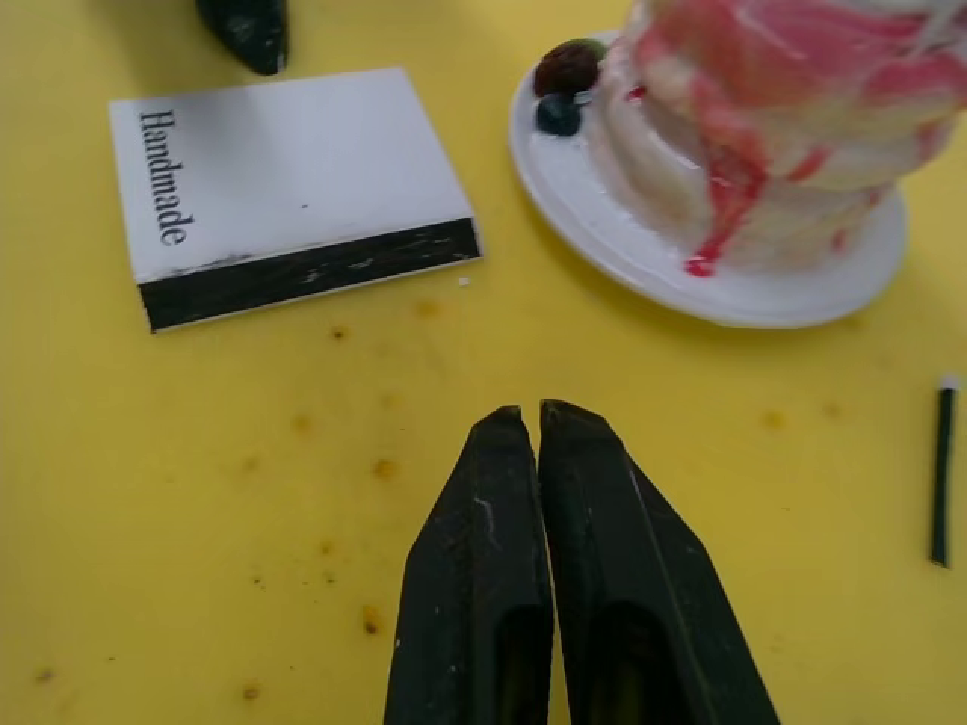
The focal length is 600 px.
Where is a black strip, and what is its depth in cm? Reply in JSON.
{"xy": [233, 287], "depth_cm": 14.3}
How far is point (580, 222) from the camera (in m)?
0.16
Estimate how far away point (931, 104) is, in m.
0.12
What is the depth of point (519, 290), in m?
0.16
